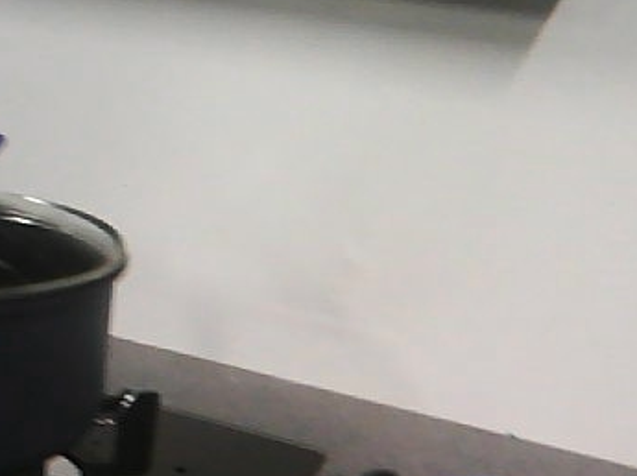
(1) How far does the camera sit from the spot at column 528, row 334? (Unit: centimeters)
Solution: 60.4 centimeters.
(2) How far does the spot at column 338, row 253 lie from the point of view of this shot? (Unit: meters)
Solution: About 0.639 meters from the camera.
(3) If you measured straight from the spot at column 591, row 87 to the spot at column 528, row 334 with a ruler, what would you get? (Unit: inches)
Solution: That's roughly 6.5 inches.
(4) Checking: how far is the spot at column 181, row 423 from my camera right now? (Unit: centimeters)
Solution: Depth: 56.5 centimeters.
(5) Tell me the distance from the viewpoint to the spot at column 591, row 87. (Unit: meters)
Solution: I'd estimate 0.559 meters.
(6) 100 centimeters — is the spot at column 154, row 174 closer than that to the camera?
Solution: yes
